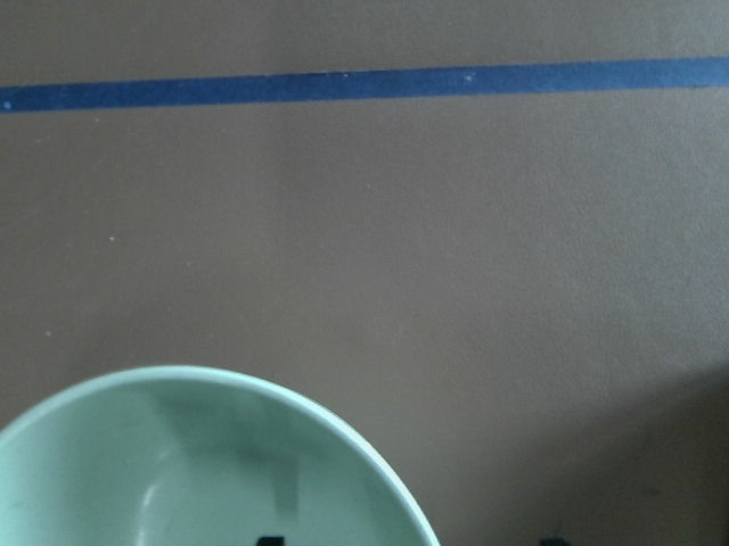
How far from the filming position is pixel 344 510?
0.560 feet

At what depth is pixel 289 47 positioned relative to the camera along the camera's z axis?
18.8 centimetres

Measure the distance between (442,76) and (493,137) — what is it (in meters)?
0.028

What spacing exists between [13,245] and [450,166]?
159mm

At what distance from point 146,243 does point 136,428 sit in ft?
0.210

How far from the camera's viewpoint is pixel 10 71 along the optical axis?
19.5cm

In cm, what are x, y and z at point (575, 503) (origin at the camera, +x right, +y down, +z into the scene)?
(6.7, 7.5, 16.9)

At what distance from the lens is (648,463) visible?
0.168m

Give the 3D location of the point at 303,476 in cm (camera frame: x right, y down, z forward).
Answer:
(-2.0, 6.7, 17.3)

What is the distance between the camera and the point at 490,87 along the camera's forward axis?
18.1 centimetres

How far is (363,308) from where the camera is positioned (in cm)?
17.9

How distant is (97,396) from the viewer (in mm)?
145

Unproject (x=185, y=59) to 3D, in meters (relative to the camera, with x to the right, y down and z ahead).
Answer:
(-0.065, -0.077, 0.191)

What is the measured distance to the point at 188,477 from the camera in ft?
0.571

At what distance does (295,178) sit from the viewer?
0.184 metres

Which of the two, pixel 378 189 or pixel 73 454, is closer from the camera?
pixel 73 454

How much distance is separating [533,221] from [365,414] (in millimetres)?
86

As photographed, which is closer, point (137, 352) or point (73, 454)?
point (73, 454)

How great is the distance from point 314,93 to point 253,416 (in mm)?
112

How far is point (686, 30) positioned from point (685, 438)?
0.446ft
